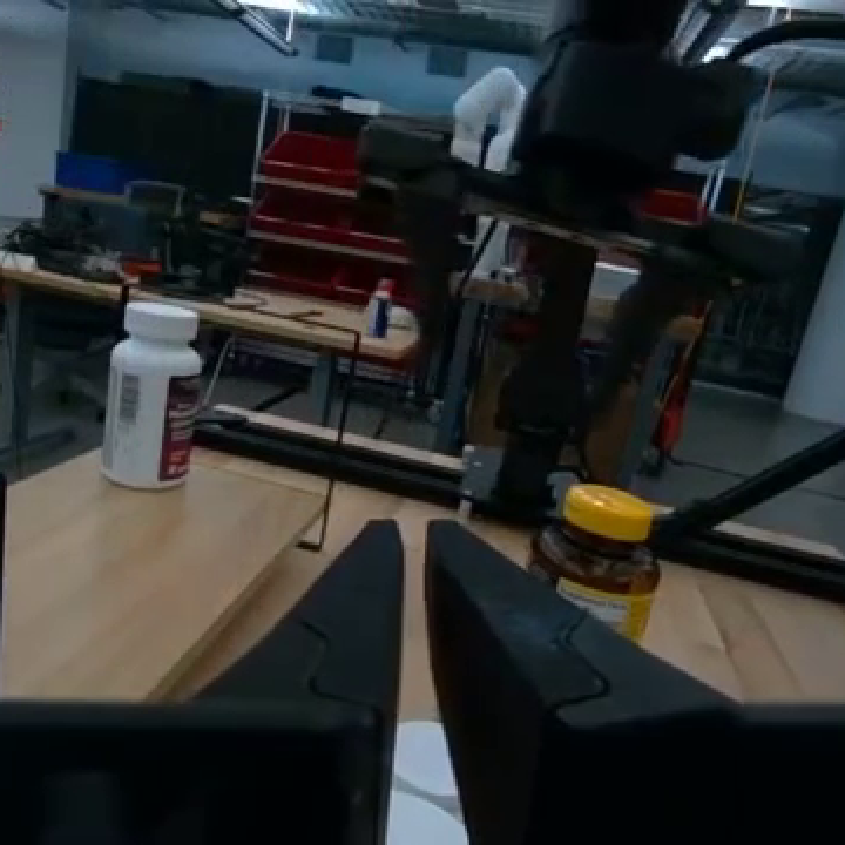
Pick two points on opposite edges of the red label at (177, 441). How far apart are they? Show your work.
Physical size ~ 7.5 cm
Edge pixels: (174, 476), (185, 378)
Size in pixels = sqrt((185 - 174)**2 + (476 - 378)**2) = 99 px
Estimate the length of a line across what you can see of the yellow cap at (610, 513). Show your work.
Physical size ~ 4.7 cm
Edge pixels: (563, 501), (650, 523)
Size in pixels = sqrt((650 - 563)**2 + (523 - 501)**2) = 90 px
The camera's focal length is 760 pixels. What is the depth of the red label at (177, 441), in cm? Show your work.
Distance = focal length * physical size / size in pixels = 760 * 7.5 / 99 = 57.6 cm
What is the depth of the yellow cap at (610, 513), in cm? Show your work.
Distance = focal length * physical size / size in pixels = 760 * 4.7 / 90 = 39.7 cm
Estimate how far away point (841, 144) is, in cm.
433.5
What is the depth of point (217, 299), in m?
2.795
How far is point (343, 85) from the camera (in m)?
4.592
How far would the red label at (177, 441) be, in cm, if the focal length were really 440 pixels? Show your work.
Distance = focal length * physical size / size in pixels = 440 * 7.5 / 99 = 33.3 cm
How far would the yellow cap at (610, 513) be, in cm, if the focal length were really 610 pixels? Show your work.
Distance = focal length * physical size / size in pixels = 610 * 4.7 / 90 = 31.9 cm
